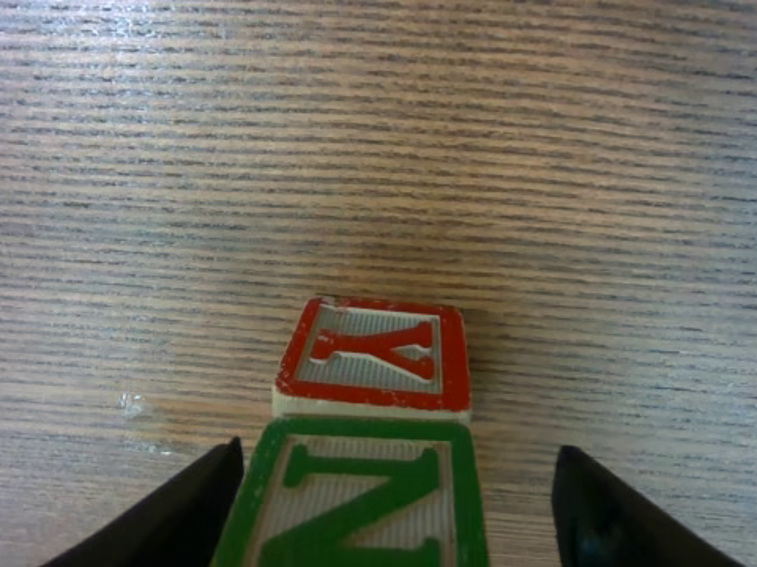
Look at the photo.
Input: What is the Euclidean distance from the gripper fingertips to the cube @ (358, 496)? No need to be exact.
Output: My estimate: 3 cm.
